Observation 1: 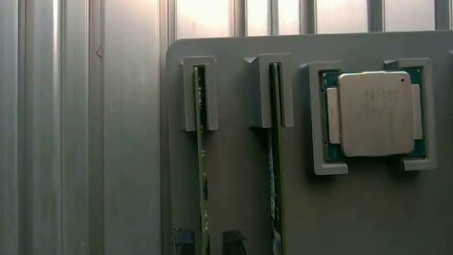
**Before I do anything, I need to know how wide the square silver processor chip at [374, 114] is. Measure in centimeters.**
4

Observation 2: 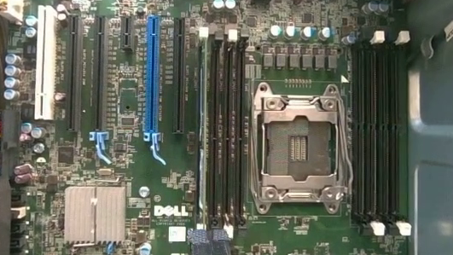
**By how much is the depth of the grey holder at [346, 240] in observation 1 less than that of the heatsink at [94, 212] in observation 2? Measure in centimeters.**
7

